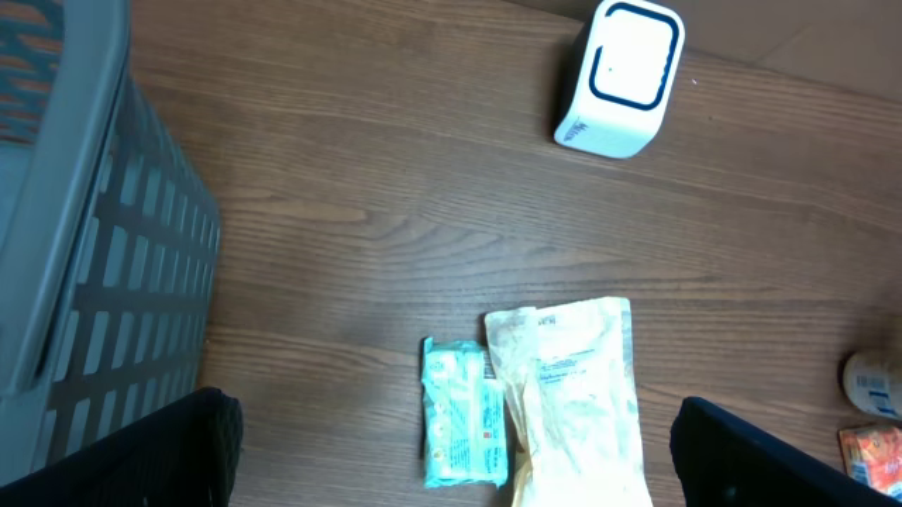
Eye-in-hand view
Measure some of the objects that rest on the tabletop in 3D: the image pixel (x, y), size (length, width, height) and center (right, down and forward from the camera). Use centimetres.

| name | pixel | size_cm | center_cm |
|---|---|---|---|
| small light blue packet | [462, 399] | [11.5, 6.9, 3.5] | [1.0, 13.7, 40.1] |

